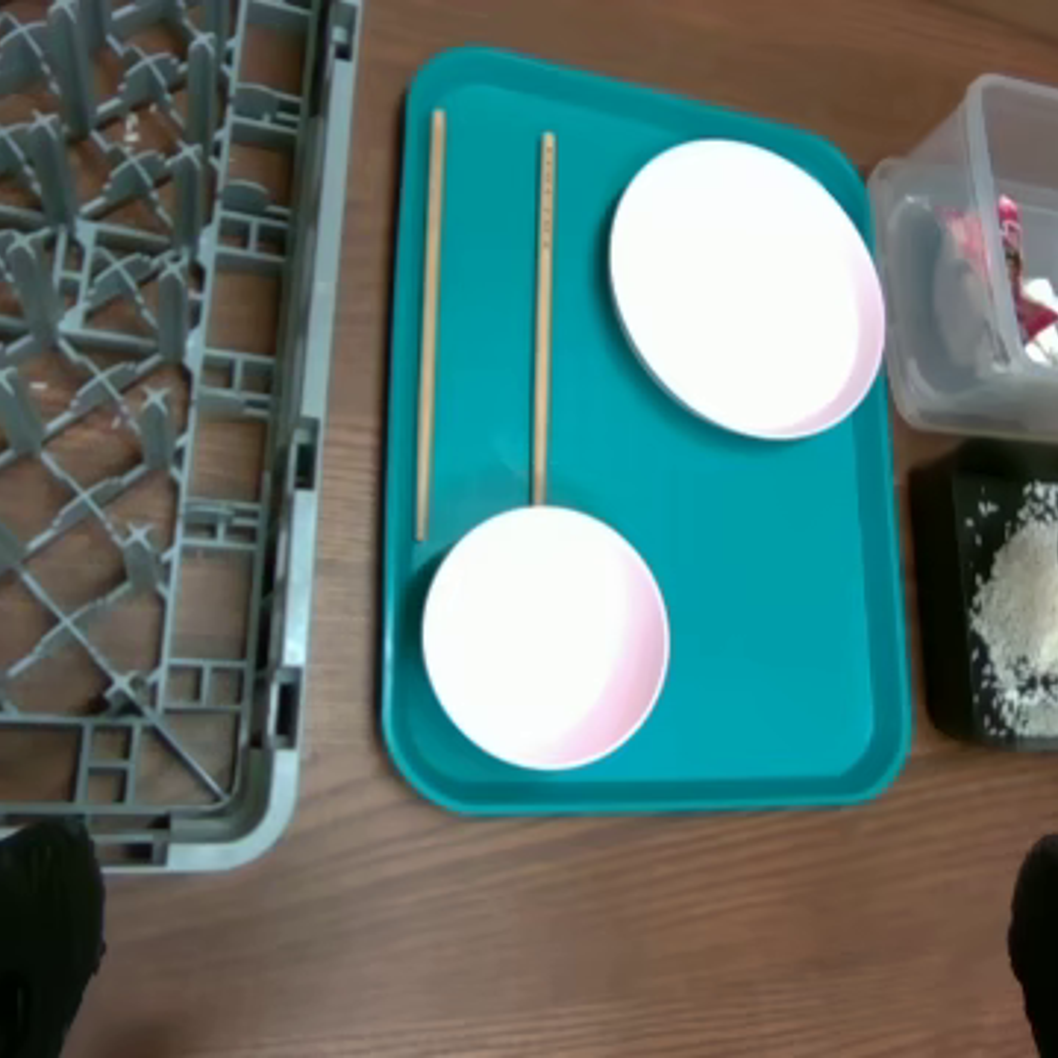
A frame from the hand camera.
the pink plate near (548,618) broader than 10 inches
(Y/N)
N
